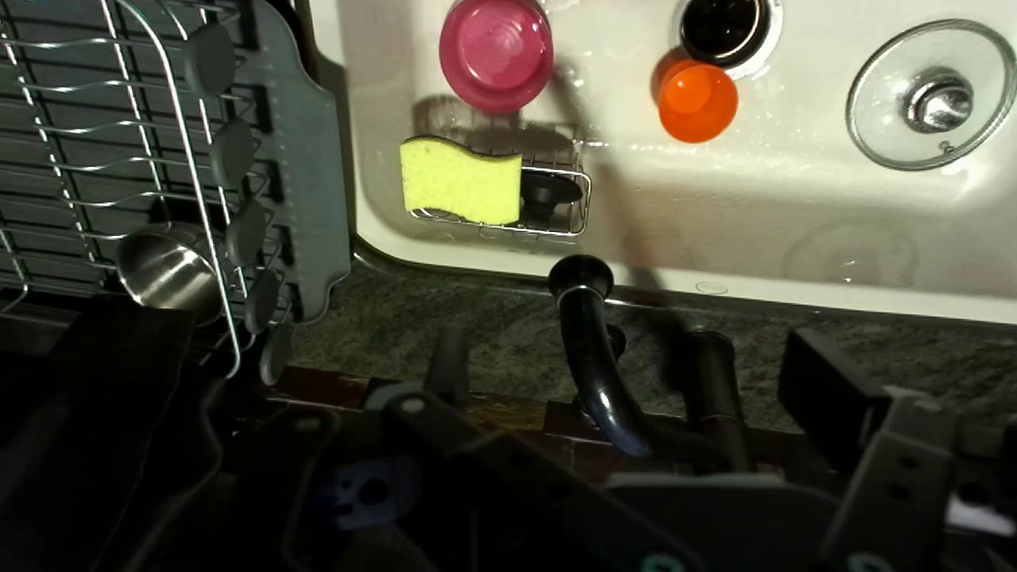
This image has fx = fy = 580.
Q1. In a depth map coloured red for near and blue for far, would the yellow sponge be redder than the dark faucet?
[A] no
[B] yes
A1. [A]

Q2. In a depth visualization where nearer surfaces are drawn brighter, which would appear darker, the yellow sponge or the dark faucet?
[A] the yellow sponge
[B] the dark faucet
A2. [A]

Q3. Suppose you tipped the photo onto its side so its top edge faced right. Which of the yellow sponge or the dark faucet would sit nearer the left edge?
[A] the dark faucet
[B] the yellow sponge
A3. [A]

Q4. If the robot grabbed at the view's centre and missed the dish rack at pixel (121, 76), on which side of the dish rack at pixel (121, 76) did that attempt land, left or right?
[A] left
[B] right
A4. [B]

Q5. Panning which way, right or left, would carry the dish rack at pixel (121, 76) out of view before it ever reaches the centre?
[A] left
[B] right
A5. [B]

